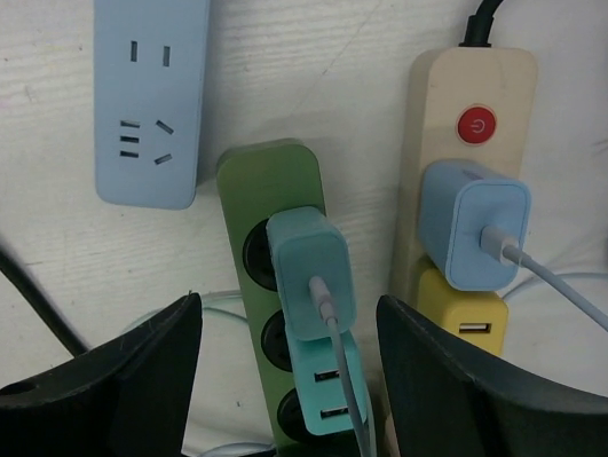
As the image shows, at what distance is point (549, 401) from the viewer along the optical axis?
6.4 cm

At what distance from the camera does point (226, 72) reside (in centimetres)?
21.3

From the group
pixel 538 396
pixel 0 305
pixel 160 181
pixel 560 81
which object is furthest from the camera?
pixel 0 305

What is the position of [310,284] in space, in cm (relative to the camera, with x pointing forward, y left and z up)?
(16.6, -0.2, -2.1)

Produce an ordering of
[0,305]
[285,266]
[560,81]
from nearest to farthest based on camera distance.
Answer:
1. [285,266]
2. [560,81]
3. [0,305]

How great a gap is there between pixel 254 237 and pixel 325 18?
0.104m

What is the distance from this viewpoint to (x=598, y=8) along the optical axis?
0.210m

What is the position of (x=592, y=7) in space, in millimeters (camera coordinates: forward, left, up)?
(210, -130, 100)

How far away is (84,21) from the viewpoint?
204 millimetres

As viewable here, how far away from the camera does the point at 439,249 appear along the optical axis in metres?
0.178

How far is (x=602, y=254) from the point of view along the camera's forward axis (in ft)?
0.816

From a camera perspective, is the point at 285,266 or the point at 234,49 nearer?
the point at 285,266

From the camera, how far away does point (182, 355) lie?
0.122 metres

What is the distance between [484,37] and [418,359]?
0.504ft

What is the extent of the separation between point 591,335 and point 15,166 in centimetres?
33.3

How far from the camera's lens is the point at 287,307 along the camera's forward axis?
0.169 m

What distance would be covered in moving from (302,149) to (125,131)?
0.248ft

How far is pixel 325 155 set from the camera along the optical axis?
0.227m

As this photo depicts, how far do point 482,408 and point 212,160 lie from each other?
0.185m

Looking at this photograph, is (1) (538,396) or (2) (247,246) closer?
(1) (538,396)

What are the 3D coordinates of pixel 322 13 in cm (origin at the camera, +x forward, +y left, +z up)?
(20.7, -0.8, 9.7)

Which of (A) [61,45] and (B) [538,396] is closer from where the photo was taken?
(B) [538,396]

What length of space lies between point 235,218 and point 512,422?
6.10 inches
